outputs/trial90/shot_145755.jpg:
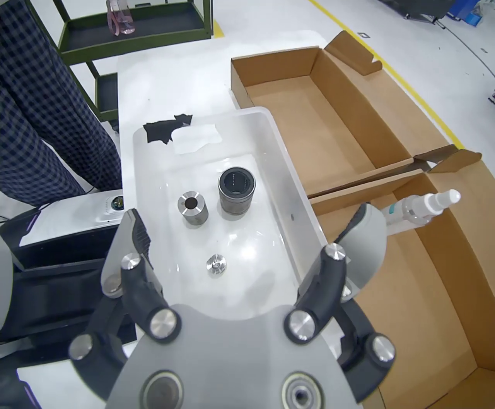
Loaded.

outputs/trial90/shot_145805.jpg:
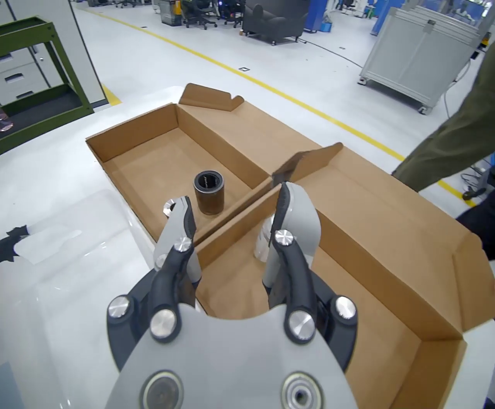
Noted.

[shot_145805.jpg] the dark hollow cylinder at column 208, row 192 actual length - 3 inches
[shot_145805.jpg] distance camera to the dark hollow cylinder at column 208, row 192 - 12 inches
